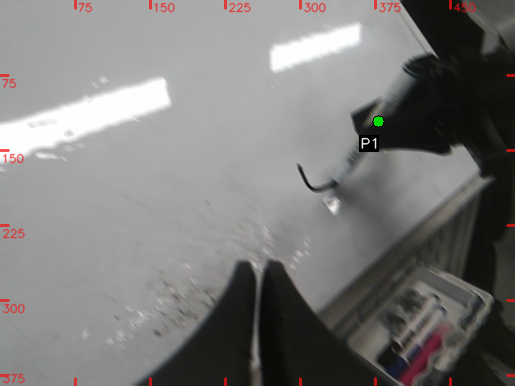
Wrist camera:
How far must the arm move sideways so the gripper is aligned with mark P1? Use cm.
Right: 10.7 centimetres
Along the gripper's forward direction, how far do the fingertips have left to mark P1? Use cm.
23.6 centimetres
